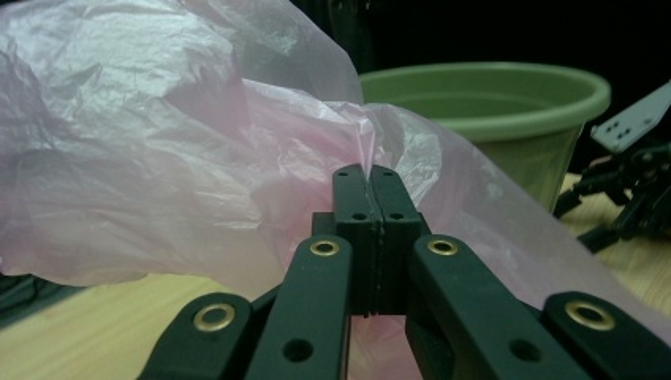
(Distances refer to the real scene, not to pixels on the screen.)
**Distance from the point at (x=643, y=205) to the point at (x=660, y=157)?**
4.8cm

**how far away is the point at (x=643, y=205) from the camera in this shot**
33.9cm

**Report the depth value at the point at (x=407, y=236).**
8.4cm

